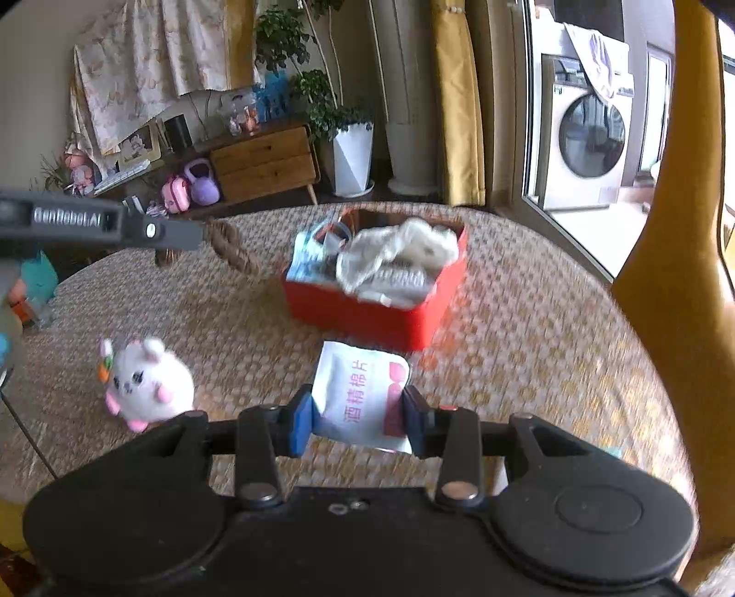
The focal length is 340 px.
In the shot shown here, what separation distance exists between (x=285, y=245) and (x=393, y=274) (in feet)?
0.922

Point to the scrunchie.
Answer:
(230, 248)

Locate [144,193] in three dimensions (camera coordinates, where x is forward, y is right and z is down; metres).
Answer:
(1.648, -1.269, -0.700)

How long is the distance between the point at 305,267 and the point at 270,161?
53.83 inches

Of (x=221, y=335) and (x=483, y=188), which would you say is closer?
(x=221, y=335)

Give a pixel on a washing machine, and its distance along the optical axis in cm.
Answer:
(588,133), 121.5 cm

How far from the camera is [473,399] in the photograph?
307mm

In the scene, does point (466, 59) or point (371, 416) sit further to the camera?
point (466, 59)

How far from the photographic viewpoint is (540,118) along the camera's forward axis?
46.37 inches

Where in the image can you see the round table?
[528, 358]

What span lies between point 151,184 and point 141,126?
36.1 cm

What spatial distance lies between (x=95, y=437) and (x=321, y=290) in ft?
1.153

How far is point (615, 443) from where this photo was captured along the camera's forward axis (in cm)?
23.6

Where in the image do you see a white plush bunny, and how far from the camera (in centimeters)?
(147, 381), 28.2 centimeters

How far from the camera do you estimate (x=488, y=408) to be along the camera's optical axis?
29.6cm

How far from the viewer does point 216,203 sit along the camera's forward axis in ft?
5.369

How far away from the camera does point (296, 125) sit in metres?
1.470

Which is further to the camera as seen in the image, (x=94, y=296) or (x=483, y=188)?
(x=483, y=188)

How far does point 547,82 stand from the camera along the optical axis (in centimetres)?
106.0

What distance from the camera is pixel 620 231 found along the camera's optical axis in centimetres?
137.2

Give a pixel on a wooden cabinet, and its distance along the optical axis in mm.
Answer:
(267, 165), 1536 mm

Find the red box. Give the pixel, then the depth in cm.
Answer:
(368,317), 35.0 cm

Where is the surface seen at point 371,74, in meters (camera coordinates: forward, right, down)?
(1.421, 0.058, -1.195)
